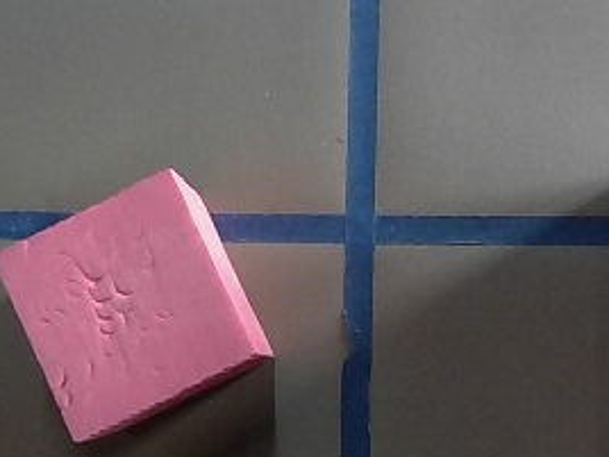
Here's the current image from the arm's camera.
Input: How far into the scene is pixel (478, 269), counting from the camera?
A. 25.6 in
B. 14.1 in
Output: B
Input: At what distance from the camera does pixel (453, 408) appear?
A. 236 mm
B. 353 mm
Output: B
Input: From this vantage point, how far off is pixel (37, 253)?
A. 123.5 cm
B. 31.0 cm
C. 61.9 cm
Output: B
